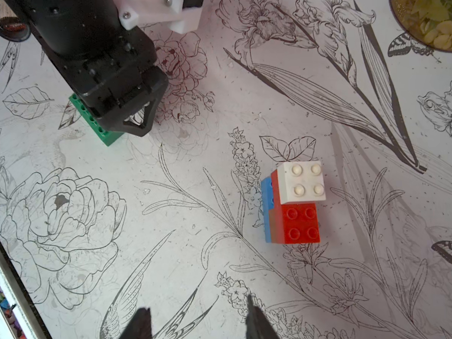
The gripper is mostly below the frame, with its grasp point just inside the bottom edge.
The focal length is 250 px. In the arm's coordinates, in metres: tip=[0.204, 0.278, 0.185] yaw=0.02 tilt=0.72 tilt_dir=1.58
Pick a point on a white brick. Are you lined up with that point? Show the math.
White brick: at (301, 181)
Spot straight below the gripper: (198, 276)
Gap right in the picture ≈ 0.085 m
Gap up in the picture ≈ 0.077 m
Picture right, in the arm's axes = (cos(yaw), sin(yaw)) = (cos(0.02), sin(0.02)) = (1.000, 0.020)
Picture up, in the arm's axes = (-sin(yaw), cos(yaw)) = (-0.020, 1.000)
Move = gap right · picture right + gap up · picture up = 0.085 · (1.000, 0.020) + 0.077 · (-0.020, 1.000) = (0.083, 0.079) m
Target = tip + move = (0.204, 0.278) + (0.083, 0.079) = (0.287, 0.357) m
Distance to move = √(0.083² + 0.079²) = 0.115 m
Lined up (within 0.02 m)? 0.115 ≥ 0.02, so no
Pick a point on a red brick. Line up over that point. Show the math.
Red brick: at (298, 224)
Spot straight below the gripper: (198, 276)
Gap right in the picture ≈ 0.088 m
Gap up in the picture ≈ 0.046 m
Picture right, in the arm's axes = (cos(yaw), sin(yaw)) = (cos(0.02), sin(0.02)) = (1.000, 0.020)
Picture up, in the arm's axes = (-sin(yaw), cos(yaw)) = (-0.020, 1.000)
Move = gap right · picture right + gap up · picture up = 0.088 · (1.000, 0.020) + 0.046 · (-0.020, 1.000) = (0.087, 0.048) m
Target = tip + move = (0.204, 0.278) + (0.087, 0.048) = (0.291, 0.326) m
Distance to move = √(0.087² + 0.048²) = 0.099 m
Already lined up (within 0.02 m)? 0.099 ≥ 0.02, so no
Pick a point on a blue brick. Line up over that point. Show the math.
Blue brick: at (266, 208)
Spot straight below the gripper: (198, 276)
Gap right in the picture ≈ 0.072 m
Gap up in the picture ≈ 0.066 m
Picture right, in the arm's axes = (cos(yaw), sin(yaw)) = (cos(0.02), sin(0.02)) = (1.000, 0.020)
Picture up, in the arm's axes = (-sin(yaw), cos(yaw)) = (-0.020, 1.000)
Move = gap right · picture right + gap up · picture up = 0.072 · (1.000, 0.020) + 0.066 · (-0.020, 1.000) = (0.071, 0.067) m
Target = tip + move = (0.204, 0.278) + (0.071, 0.067) = (0.275, 0.345) m
Distance to move = √(0.071² + 0.067²) = 0.098 m
Already lined up (within 0.02 m)? 0.098 ≥ 0.02, so no
